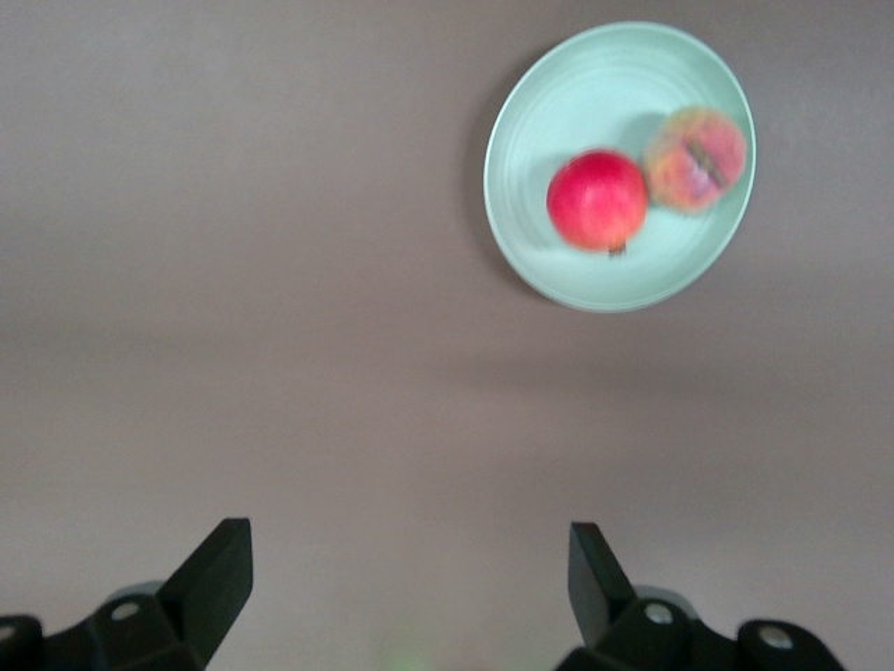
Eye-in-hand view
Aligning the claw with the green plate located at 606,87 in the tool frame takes 142mm to the right and 231mm up.
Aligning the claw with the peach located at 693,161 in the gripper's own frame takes 196mm to the right and 163mm up.
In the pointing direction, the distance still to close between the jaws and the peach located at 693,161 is 259mm.
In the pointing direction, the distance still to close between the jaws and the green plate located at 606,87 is 303mm.
